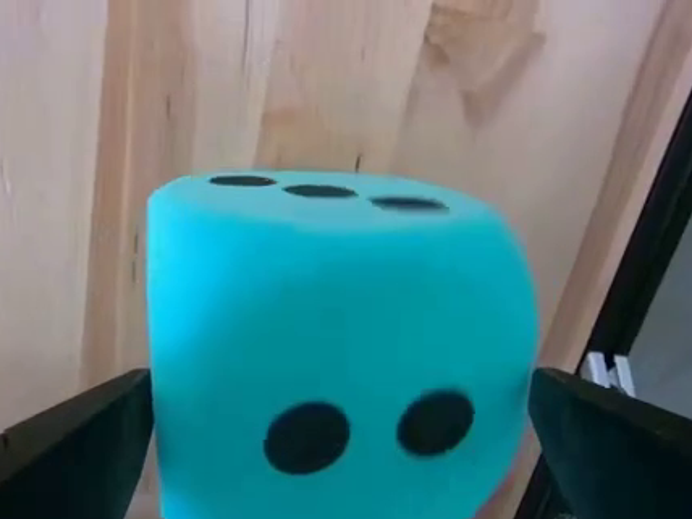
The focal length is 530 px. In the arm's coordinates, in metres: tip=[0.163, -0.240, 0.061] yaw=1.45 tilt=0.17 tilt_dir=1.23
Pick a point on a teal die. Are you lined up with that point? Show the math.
Teal die: at (335, 341)
Spot straight below the gripper: (347, 386)
Offset right in the image ≈ -0.006 m
Offset up in the image ≈ 0.017 m
Image right, in the arm's axes = (cos(yaw), sin(yaw)) = (cos(1.45), sin(1.45)) = (0.121, 0.993)
Image up, in the arm's axes = (-sin(yaw), cos(yaw)) = (-0.993, 0.121)
Move = offset right · image right + offset up · image up = -0.006 · (0.121, 0.993) + 0.017 · (-0.993, 0.121) = (-0.018, -0.004) m
New position = tip + move = (0.163, -0.240) + (-0.018, -0.004) = (0.145, -0.244) m
Distance to move = √((-0.018)² + (-0.004)²) = 0.018 m
Lined up (within 0.02 m)? 0.018 < 0.02, so yes
